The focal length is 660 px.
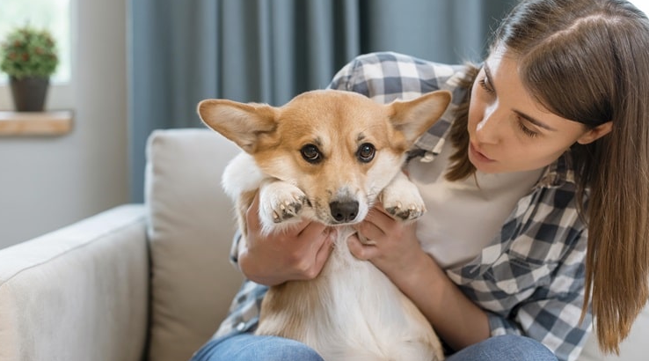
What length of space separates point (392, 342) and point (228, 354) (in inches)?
13.2

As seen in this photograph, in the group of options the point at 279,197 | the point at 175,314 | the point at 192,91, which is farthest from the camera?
the point at 192,91

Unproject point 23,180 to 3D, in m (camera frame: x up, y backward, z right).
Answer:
(0.00, -2.56, -1.16)

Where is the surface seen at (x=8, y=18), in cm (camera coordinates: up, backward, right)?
(68, -279, -132)

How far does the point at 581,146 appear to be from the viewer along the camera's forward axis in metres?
1.45

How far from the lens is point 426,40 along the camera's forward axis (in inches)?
89.0

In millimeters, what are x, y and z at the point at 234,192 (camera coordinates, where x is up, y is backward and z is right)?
(-26, -1473, -200)

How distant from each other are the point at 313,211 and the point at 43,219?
172cm

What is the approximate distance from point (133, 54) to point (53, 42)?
457mm

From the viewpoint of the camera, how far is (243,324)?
5.04 ft

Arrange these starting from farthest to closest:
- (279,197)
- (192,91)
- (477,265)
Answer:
(192,91), (477,265), (279,197)

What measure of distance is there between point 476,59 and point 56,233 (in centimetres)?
142

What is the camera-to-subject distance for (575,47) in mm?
1204

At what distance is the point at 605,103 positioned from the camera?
4.10 ft

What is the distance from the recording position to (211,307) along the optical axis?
6.10 ft

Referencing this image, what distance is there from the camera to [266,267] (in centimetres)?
140

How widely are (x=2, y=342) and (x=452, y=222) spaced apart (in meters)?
0.94

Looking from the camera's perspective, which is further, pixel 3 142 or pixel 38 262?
pixel 3 142

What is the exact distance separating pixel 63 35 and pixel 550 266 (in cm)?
216

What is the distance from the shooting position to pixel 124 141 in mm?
2558

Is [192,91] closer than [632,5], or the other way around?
[632,5]

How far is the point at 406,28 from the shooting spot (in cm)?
224
